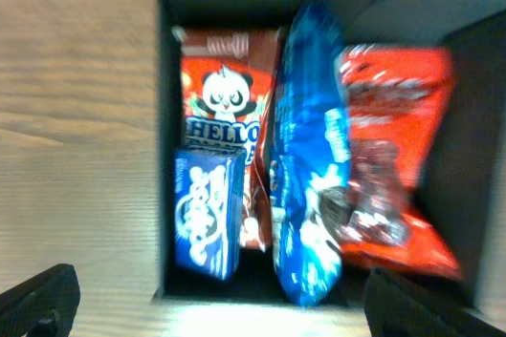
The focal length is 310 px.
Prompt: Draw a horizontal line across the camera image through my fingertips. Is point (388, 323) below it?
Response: yes

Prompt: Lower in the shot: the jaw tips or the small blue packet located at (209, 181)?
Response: the jaw tips

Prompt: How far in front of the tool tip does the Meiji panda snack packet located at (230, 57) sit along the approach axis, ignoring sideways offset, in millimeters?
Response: 119 millimeters

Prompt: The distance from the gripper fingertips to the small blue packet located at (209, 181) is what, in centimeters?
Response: 8.6 centimeters

